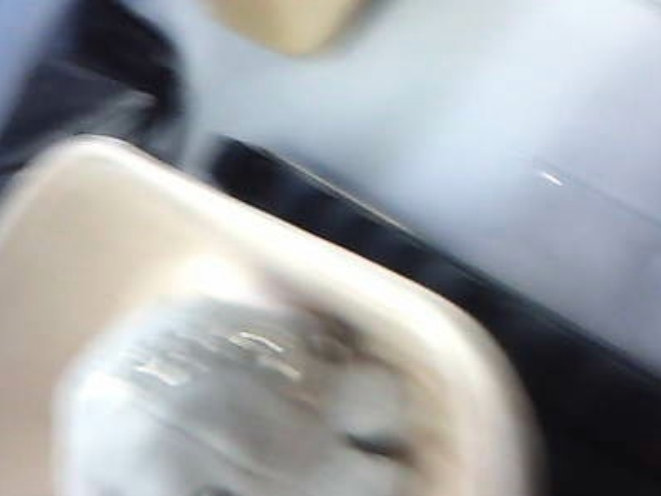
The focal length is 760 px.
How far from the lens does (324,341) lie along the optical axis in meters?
0.175

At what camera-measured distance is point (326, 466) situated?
0.163 m

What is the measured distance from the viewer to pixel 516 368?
18.0 cm

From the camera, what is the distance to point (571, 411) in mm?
170

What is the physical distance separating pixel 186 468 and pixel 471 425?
2.25 inches

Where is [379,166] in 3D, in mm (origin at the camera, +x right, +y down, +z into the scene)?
(18, -30, 275)

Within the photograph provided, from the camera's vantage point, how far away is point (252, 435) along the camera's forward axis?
152 mm

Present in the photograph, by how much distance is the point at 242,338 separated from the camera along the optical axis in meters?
0.161

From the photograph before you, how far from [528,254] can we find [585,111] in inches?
1.95

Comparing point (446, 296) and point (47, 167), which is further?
point (47, 167)

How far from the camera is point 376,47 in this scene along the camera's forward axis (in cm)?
29.4

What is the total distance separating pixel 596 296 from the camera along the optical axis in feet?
0.715

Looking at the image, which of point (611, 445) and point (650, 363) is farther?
point (650, 363)

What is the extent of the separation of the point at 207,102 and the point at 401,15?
0.314ft

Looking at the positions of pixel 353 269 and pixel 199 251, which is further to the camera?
pixel 199 251

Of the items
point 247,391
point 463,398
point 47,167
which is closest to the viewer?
point 463,398

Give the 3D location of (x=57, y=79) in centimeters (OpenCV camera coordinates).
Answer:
(-11.6, -7.2, 32.3)

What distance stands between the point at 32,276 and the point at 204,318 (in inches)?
3.79

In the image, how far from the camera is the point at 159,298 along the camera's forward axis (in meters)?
0.246

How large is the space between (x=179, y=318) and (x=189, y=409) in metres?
0.023

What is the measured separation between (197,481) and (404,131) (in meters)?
0.162

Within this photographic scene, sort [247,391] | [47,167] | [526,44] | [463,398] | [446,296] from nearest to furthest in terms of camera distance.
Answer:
[463,398] → [247,391] → [446,296] → [47,167] → [526,44]

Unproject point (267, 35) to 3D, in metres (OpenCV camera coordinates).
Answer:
(-0.025, -0.084, 0.301)
